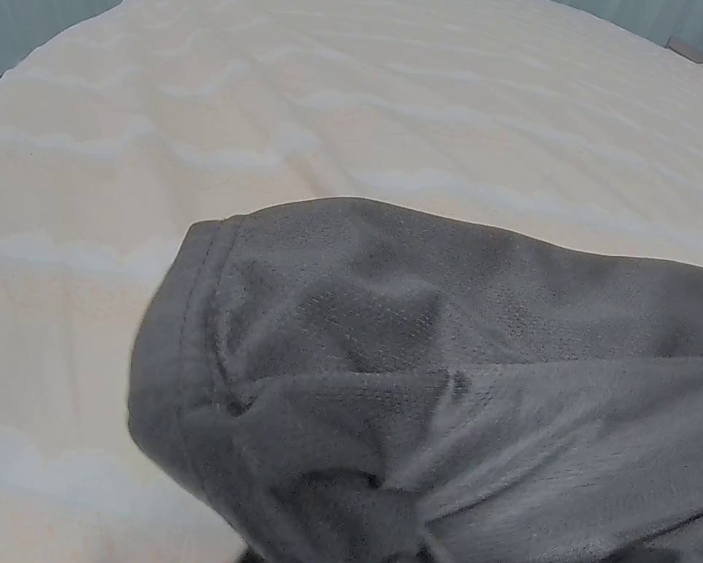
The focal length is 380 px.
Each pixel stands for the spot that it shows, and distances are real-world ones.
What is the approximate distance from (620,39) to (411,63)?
32.43 inches

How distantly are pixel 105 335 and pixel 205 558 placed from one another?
0.07 metres

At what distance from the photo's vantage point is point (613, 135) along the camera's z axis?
0.834ft

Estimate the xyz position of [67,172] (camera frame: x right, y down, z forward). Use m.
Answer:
(-0.128, -0.052, 0.144)

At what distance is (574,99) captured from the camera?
289 millimetres

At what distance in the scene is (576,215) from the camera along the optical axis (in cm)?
17.2

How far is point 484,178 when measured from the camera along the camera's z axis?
178mm

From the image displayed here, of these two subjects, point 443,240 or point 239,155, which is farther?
point 239,155

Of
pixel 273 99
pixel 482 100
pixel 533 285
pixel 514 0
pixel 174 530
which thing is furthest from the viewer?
pixel 514 0

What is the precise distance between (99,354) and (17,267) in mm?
57

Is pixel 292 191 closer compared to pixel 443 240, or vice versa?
pixel 443 240

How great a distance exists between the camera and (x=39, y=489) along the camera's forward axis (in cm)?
6.8

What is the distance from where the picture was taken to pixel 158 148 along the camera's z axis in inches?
6.16

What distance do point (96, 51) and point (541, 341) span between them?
346mm

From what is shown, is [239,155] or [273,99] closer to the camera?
[239,155]

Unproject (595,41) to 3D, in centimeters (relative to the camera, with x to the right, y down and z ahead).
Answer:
(44.5, -44.4, 56.2)

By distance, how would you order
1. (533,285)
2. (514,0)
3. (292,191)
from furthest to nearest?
(514,0)
(292,191)
(533,285)

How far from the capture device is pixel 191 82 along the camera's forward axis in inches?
8.09

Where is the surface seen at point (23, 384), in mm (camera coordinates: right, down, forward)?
(-95, 28, 85)

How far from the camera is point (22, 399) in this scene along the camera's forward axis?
8.2cm

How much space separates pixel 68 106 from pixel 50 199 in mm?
89

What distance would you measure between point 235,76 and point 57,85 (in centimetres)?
12.3

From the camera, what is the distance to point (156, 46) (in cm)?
24.4
